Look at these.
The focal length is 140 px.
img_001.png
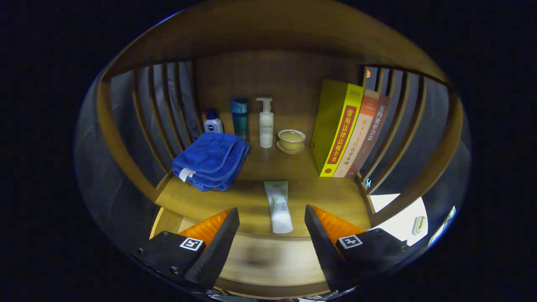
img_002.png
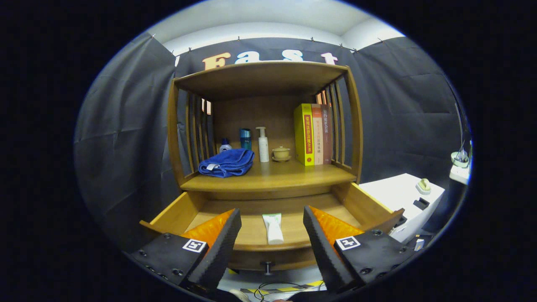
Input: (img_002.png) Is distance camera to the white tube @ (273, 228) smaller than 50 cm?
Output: yes
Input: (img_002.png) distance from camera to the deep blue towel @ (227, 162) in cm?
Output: The distance from the camera to the deep blue towel @ (227, 162) is 46.1 cm.
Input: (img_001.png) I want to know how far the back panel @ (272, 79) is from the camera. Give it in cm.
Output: The depth of the back panel @ (272, 79) is 33.4 cm.
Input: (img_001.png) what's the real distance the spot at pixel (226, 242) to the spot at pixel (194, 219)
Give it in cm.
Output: The segment joining the spot at pixel (226, 242) and the spot at pixel (194, 219) has a length of 21.3 cm.
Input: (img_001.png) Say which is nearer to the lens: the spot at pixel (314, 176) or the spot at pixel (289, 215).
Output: For the spot at pixel (314, 176) versus the spot at pixel (289, 215), closer to the camera is the spot at pixel (289, 215).
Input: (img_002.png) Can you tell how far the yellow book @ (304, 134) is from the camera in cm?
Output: The camera is separated from the yellow book @ (304, 134) by 52.6 cm.
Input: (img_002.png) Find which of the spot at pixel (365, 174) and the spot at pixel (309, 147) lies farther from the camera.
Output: Of the spot at pixel (365, 174) and the spot at pixel (309, 147), the more distant from the viewpoint is the spot at pixel (365, 174).
